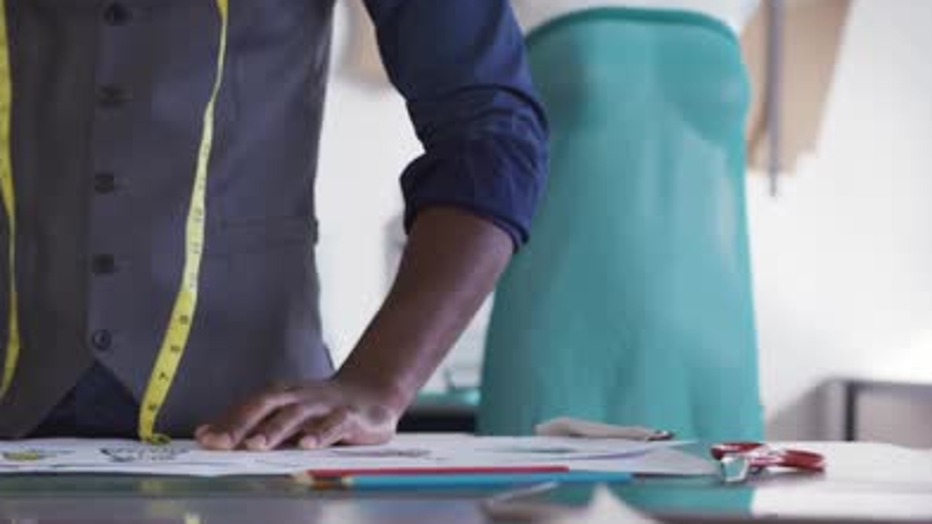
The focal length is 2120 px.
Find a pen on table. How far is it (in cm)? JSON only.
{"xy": [475, 480], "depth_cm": 124.4}
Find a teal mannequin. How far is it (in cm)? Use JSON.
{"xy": [632, 235], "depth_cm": 233.3}
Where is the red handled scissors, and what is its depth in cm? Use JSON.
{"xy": [762, 458], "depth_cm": 135.7}
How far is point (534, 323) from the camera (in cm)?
235.6
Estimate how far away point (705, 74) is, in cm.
233.5
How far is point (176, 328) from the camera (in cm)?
186.7
